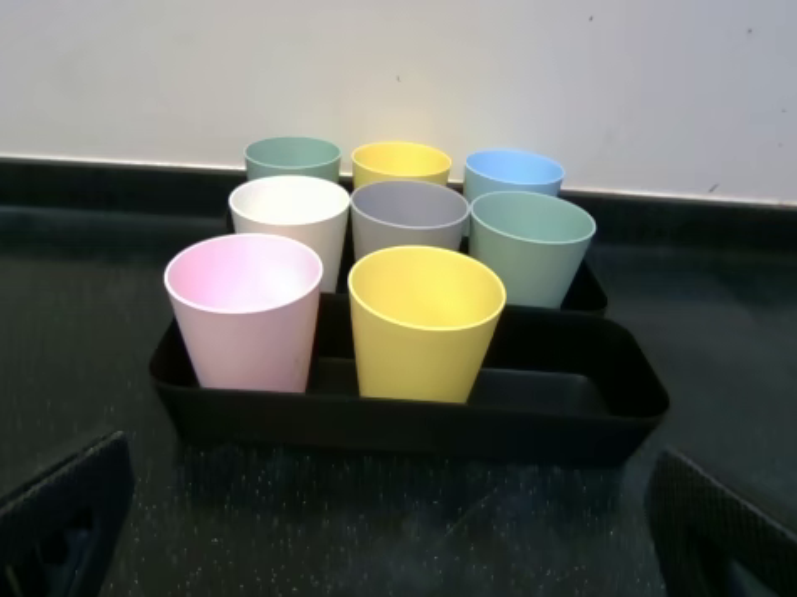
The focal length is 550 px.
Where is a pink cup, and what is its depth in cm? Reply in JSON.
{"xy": [240, 277], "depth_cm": 29.9}
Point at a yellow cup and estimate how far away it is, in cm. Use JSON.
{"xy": [427, 292], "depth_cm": 30.6}
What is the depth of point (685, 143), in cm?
45.7
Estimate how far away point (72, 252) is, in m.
0.456
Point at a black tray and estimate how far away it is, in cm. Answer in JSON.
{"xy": [583, 384], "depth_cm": 34.0}
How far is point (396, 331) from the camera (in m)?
0.248
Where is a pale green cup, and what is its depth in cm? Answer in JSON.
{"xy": [524, 212], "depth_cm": 37.2}
